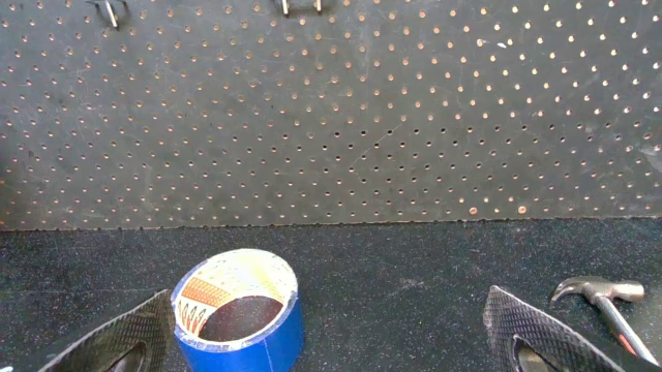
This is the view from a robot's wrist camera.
[request] Sweeping right in the camera image, does the gripper travel toward or away from the blue tape roll at x=240, y=309?
[reply] Away from.
[request] Would shifting the hammer at x=606, y=303 to the right, in the camera's view, reduce its clearance from the blue tape roll at x=240, y=309?
[reply] No.
